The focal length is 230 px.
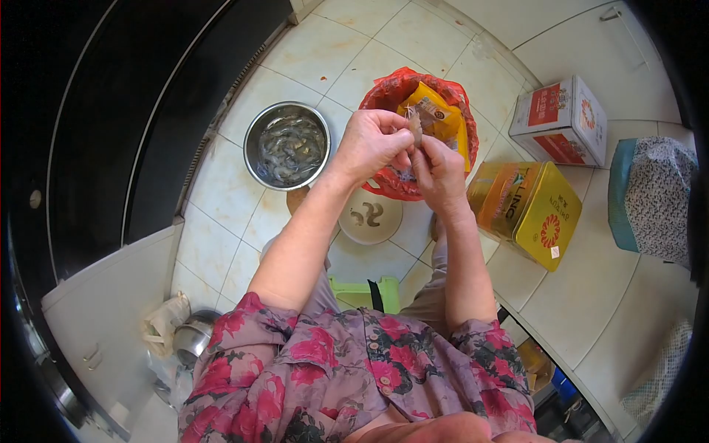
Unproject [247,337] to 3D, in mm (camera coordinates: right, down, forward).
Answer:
(-123, 120, 213)

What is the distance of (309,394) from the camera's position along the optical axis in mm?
188

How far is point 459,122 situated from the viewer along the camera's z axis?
0.414m

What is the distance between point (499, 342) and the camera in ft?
0.835

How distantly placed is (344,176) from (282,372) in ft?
0.729

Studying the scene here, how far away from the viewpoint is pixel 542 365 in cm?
80.3

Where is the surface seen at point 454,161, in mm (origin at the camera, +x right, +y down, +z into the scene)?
(117, -84, 250)

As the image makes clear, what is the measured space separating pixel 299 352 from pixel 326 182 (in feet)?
0.636

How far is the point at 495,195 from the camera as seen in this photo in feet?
1.919

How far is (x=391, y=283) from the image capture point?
0.808 meters

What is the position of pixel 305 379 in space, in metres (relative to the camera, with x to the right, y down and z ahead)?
(-0.058, 0.168, 0.211)

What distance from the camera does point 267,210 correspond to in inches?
30.17

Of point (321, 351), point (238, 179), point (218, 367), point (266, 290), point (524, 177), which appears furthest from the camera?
point (238, 179)

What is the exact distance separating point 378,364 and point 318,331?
8.9 cm

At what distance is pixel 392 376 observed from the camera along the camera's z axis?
0.763 feet

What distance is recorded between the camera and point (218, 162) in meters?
0.709

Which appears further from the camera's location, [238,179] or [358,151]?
[238,179]

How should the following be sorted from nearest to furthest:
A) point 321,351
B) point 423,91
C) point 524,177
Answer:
1. point 321,351
2. point 423,91
3. point 524,177

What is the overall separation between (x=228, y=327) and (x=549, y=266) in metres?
0.744

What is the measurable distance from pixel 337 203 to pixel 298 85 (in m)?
0.643

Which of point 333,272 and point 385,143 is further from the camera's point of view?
point 333,272

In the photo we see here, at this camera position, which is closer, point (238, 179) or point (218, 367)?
point (218, 367)

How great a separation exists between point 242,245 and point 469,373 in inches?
32.98
